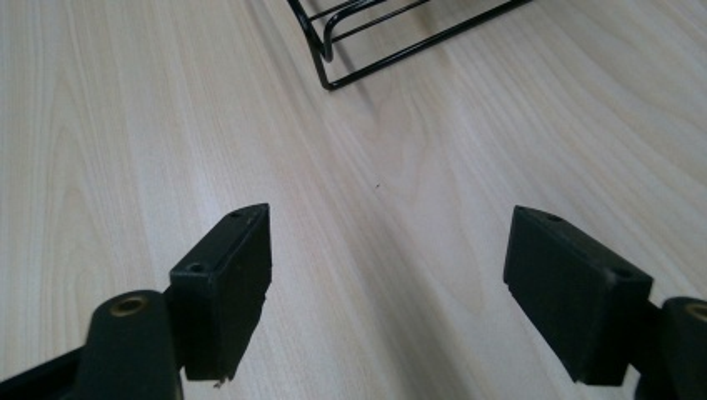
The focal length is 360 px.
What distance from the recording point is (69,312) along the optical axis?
17.4 cm

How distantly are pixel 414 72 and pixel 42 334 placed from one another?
22.7cm

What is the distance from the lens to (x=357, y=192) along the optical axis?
0.579 feet

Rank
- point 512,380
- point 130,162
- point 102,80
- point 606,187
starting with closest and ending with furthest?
point 512,380, point 606,187, point 130,162, point 102,80

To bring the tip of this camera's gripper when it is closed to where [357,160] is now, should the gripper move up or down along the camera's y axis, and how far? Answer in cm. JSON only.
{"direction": "up", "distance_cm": 2.8}

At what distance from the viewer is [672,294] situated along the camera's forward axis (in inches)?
5.66

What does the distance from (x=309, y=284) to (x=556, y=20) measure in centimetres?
19.2

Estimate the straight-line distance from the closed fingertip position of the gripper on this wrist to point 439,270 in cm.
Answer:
5.9

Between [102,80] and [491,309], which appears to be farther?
[102,80]

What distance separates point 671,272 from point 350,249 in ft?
0.434

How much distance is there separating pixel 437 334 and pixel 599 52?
0.166 metres

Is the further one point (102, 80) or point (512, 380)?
point (102, 80)

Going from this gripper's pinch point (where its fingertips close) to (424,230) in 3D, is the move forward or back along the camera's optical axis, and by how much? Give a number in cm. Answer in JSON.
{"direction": "forward", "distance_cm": 5.3}

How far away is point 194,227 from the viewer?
18.1 centimetres

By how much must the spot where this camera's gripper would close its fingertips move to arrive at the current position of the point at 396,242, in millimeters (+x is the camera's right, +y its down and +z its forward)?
(11, 11, 53)

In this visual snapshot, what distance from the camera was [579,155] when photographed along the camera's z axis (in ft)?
0.553

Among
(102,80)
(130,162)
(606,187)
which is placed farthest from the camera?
(102,80)

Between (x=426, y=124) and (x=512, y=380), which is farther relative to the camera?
(x=426, y=124)

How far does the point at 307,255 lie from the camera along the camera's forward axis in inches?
6.63

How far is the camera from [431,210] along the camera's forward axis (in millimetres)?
169

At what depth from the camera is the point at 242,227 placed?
0.280 feet

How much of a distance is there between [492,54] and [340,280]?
145 millimetres

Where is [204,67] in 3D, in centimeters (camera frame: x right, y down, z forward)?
(-9.0, -8.1, 21.9)

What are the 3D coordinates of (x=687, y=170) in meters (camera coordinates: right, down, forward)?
(0.149, -0.013, 0.159)

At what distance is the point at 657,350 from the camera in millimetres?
62

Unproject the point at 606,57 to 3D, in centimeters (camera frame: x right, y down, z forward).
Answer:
(13.1, -7.4, 18.4)

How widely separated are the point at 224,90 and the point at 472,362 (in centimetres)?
19.0
